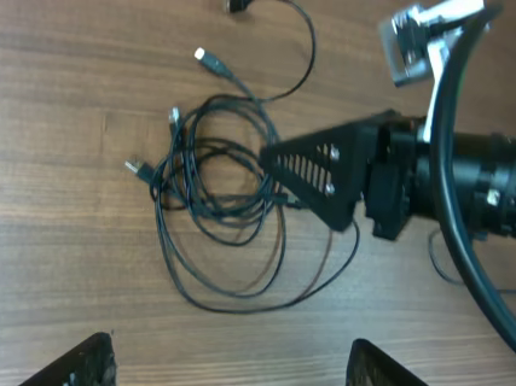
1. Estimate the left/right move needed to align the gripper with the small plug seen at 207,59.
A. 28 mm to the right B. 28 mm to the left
B
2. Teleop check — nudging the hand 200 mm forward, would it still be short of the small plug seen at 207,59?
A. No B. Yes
B
